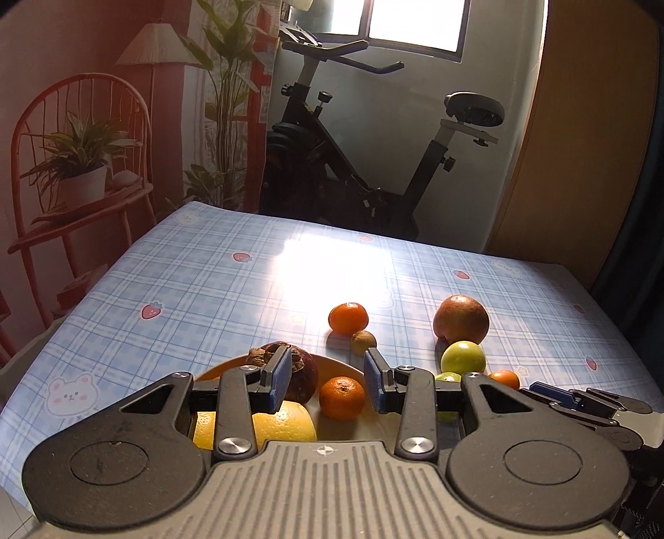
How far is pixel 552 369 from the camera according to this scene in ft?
1.034

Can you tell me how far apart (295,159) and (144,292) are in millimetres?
956

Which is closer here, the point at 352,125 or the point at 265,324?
the point at 265,324

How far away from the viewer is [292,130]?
1105 millimetres

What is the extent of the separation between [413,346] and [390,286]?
0.114m

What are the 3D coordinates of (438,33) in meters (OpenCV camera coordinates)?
(0.512, -1.132, 1.006)

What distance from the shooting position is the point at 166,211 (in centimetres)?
84.1

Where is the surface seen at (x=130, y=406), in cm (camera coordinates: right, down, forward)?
(-5.5, 3.5, 7.0)

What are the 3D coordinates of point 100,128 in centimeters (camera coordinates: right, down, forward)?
(-54.1, -36.9, 53.2)

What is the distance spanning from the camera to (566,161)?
49.5cm

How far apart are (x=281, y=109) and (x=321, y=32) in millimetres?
548

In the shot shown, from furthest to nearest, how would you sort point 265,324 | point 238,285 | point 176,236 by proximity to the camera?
point 176,236
point 238,285
point 265,324

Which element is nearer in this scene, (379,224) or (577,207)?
(577,207)

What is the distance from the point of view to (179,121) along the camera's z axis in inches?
29.07

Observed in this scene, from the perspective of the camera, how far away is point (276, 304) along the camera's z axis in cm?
36.3

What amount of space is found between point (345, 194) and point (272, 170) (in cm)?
32.2

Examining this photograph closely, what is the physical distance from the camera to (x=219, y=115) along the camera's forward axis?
85.0cm

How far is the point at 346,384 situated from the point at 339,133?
4.292 ft

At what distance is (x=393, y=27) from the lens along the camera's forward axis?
1079 millimetres

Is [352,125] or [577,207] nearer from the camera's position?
[577,207]

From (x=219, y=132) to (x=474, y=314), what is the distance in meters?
0.928

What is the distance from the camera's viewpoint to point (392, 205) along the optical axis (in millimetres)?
1060

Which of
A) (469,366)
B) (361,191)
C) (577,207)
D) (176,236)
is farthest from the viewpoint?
(361,191)
